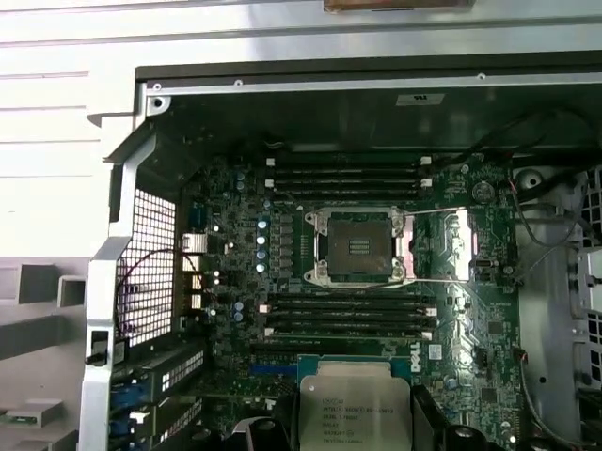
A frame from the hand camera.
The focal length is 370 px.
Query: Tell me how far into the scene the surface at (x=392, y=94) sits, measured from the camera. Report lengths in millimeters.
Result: 219 millimeters
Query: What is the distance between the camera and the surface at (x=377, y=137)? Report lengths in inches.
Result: 12.4 inches
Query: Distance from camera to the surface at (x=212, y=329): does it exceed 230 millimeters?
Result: Yes
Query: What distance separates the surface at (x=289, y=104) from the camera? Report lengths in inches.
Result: 9.3 inches
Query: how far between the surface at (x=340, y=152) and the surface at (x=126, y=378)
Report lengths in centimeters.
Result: 25.6 centimeters
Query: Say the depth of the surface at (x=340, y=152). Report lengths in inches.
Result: 14.0 inches
